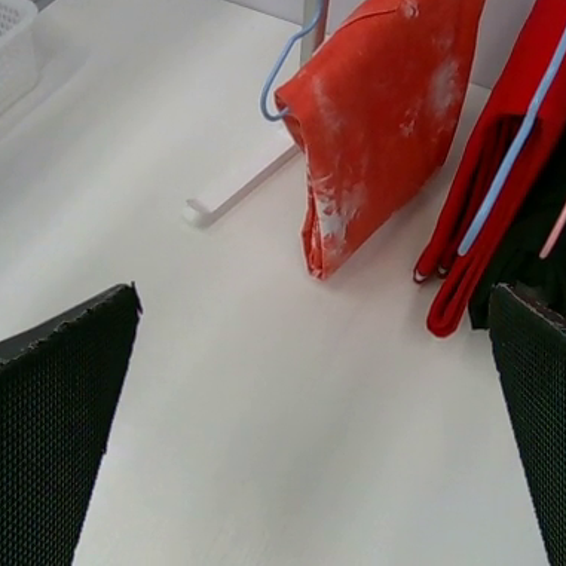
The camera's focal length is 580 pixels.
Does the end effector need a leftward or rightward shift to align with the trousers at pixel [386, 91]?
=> right
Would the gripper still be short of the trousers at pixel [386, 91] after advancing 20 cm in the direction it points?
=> Yep.
